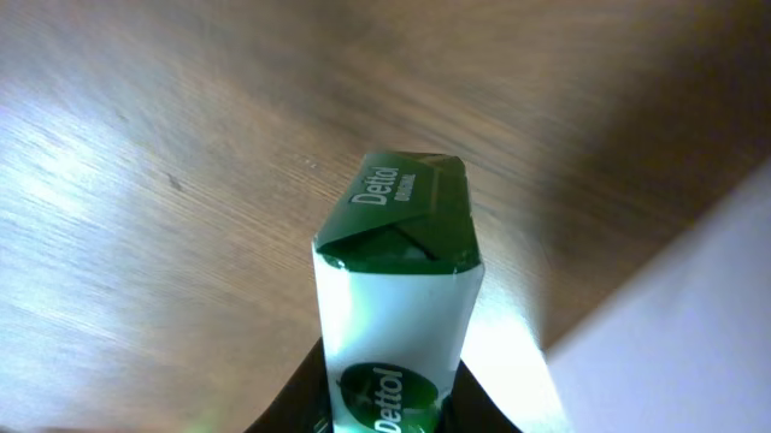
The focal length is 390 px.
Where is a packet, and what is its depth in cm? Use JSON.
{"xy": [398, 277], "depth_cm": 5.6}
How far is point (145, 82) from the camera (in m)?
0.157
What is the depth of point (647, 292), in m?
0.186
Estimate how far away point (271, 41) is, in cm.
14.8
